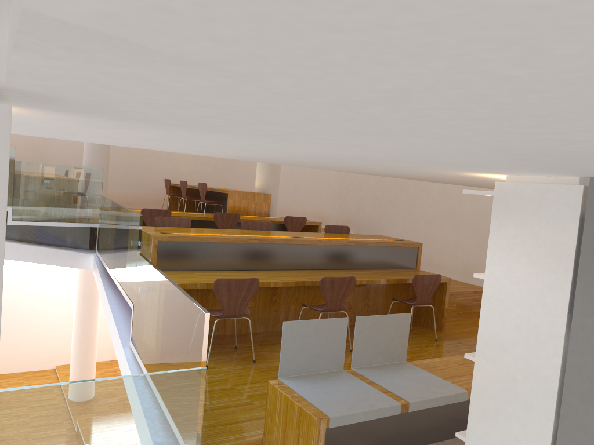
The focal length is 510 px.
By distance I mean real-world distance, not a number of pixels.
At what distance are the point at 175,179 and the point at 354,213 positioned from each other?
4291 millimetres

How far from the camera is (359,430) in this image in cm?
325

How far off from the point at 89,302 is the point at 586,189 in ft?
28.4

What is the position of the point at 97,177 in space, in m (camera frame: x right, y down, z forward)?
(-2.75, -0.62, 7.09)

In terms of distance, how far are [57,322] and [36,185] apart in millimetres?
4784

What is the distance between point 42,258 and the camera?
22.2 feet

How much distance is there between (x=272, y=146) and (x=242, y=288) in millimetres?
2567

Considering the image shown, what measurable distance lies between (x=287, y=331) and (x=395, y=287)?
10.4 feet

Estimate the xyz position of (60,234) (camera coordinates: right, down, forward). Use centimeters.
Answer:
(-327, 16, 712)

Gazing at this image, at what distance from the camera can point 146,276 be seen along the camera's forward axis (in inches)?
156

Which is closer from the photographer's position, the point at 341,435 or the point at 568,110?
the point at 568,110

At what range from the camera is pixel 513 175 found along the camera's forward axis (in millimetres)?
1941

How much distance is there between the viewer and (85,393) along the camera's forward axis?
229cm

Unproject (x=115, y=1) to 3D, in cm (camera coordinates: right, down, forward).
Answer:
(-13, -16, 37)

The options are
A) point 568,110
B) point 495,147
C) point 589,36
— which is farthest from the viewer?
point 495,147

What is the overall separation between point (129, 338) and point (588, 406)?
3.88 metres

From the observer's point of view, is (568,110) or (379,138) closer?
(568,110)

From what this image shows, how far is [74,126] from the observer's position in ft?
4.87

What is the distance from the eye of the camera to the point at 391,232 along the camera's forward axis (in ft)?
28.2

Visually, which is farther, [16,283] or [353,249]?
[16,283]

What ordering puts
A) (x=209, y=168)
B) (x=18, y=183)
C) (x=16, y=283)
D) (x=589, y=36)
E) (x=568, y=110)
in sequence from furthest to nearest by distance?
(x=209, y=168)
(x=16, y=283)
(x=18, y=183)
(x=568, y=110)
(x=589, y=36)

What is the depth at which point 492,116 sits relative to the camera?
70 centimetres

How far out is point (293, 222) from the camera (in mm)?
7613
